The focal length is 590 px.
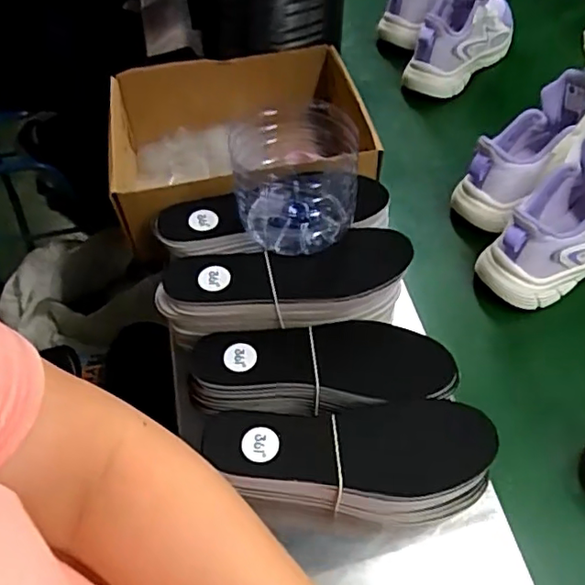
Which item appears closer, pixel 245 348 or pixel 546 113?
pixel 245 348

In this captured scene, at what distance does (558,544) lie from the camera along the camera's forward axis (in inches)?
18.34

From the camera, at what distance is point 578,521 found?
47.6 centimetres

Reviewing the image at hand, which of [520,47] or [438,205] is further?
[520,47]

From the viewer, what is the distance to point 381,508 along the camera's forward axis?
1.388 feet

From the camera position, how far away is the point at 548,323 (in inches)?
23.45

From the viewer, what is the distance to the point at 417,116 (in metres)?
0.83

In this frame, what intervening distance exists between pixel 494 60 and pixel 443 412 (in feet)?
2.15

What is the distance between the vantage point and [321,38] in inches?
28.17

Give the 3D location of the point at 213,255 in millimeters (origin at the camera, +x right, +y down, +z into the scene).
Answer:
(-71, -33, 523)

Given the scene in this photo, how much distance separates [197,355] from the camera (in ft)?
1.63

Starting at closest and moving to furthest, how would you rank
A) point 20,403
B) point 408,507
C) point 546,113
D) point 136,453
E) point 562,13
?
point 20,403 → point 136,453 → point 408,507 → point 546,113 → point 562,13

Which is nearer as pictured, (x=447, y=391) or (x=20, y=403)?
(x=20, y=403)

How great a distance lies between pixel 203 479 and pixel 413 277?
0.44 m

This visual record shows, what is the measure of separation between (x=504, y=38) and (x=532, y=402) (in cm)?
58.4

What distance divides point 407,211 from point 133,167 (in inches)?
13.25

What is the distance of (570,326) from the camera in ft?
1.98

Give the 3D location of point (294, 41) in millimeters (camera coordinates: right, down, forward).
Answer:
(3, -307, 718)

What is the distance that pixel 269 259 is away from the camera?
1.670 feet

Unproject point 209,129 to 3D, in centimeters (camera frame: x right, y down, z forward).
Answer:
(-10.0, -19.7, 70.9)

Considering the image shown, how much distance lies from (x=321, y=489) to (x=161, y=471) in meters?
0.17

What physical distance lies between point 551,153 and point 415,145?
0.21 meters

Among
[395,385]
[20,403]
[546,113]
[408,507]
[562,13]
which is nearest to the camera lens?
[20,403]
